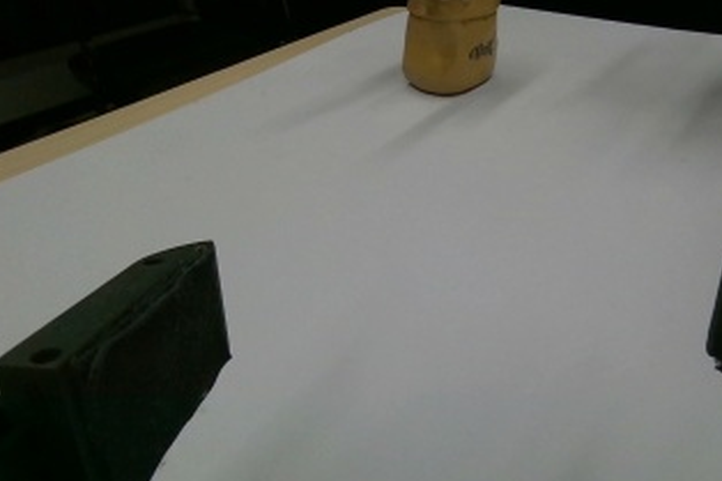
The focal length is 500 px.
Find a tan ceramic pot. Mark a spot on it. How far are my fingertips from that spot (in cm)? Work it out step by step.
Where the fingertips would meet: at (477, 267), depth ≈ 11.2 cm
Tan ceramic pot: at (451, 44), depth ≈ 39.7 cm
Forward = object depth - fingertip depth = 39.7 - 11.2 = 28.5 cm
Right of the fingertips ≈ 0.5 cm
Down from the fingertips ≈ -17.2 cm
Total distance = √(forward² + right² + down²) = √(28.5² + 0.5² + (-17.2)²) = 33.3 cm
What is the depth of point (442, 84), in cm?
41.5
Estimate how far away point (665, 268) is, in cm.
25.7
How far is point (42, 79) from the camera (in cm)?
135.3
